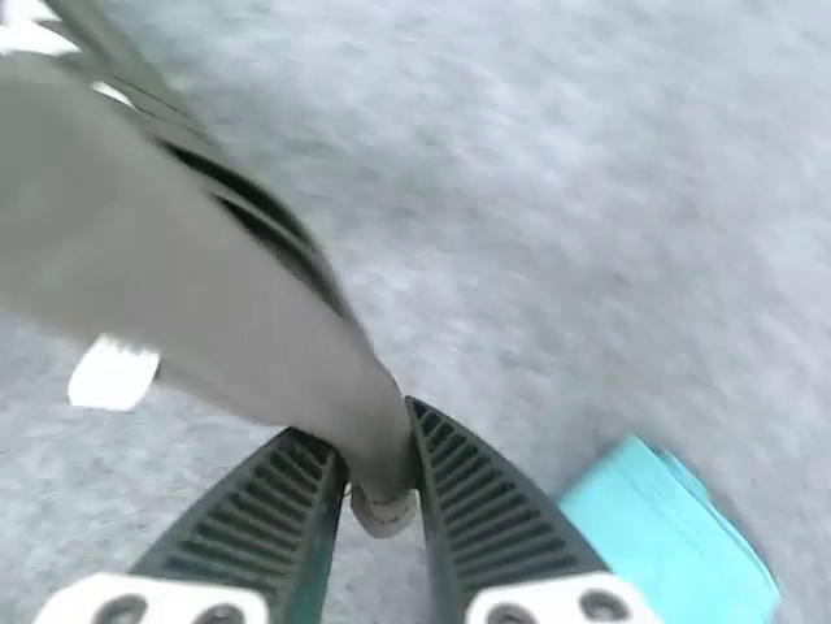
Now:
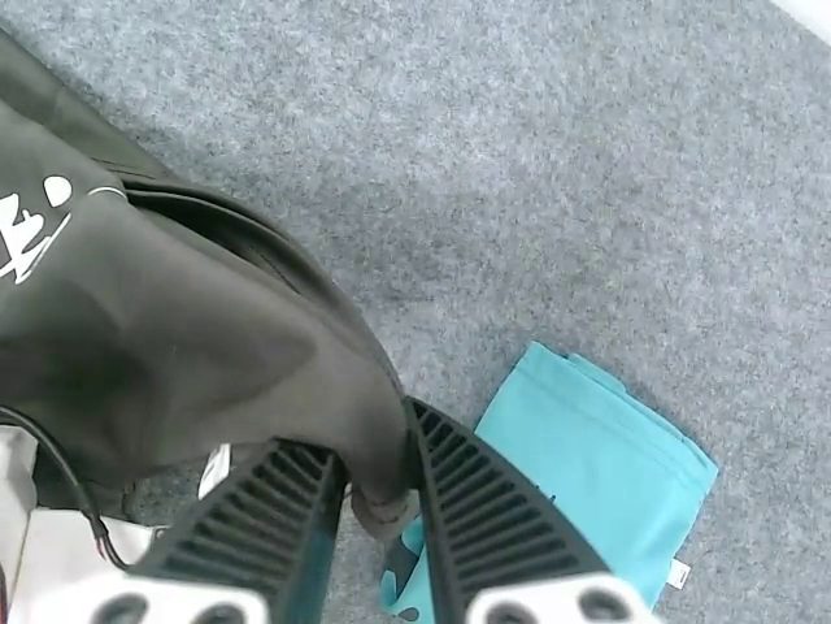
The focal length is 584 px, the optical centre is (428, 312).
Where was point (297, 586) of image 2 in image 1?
on the gripper
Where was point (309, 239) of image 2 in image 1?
[434, 286]
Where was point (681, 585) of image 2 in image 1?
out of view
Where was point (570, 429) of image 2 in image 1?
[652, 535]
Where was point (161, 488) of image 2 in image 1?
hidden
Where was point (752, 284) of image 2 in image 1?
out of view
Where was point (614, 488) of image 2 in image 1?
[681, 602]
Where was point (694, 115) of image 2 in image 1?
out of view
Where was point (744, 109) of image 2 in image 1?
out of view
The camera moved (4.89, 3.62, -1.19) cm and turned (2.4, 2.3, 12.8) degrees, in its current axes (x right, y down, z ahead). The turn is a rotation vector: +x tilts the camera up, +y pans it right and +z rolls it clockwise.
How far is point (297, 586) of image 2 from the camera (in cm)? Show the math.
Match in image 1: it moves with the camera, so can't triangulate
Depth ~ 8.4 cm
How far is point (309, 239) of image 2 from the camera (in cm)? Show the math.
Match in image 1: (434, 286)
Lens distortion: small
Without the rotation = (434, 286) rotated by (-2.4, -2.3, -12.8) degrees = (408, 312)
Disparity in x = 408 - 309 = 99 px
Pixels from centre = 408 - 428 = -20 px
Depth = (focal length * move right - pixels from centre * move ahead) / disparity = (584 * 4.89 - (-20) * (-1.19)) / 99 = (2855.76 - 23.8) / 99 = 2831.96 / 99 = 28.6 cm
